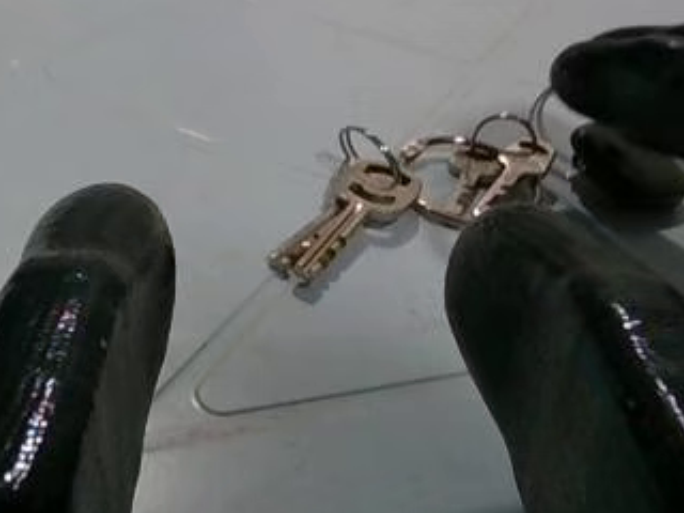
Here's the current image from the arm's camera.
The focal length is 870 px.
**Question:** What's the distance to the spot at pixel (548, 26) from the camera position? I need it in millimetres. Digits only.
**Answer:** 389

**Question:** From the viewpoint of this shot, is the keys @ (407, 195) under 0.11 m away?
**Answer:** No

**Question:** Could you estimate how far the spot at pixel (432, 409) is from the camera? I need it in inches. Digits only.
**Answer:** 7.2

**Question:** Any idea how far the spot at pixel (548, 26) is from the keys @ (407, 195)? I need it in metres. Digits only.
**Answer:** 0.192

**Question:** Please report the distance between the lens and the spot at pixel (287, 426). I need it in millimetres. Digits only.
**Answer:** 170

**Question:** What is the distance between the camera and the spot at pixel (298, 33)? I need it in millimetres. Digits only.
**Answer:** 325

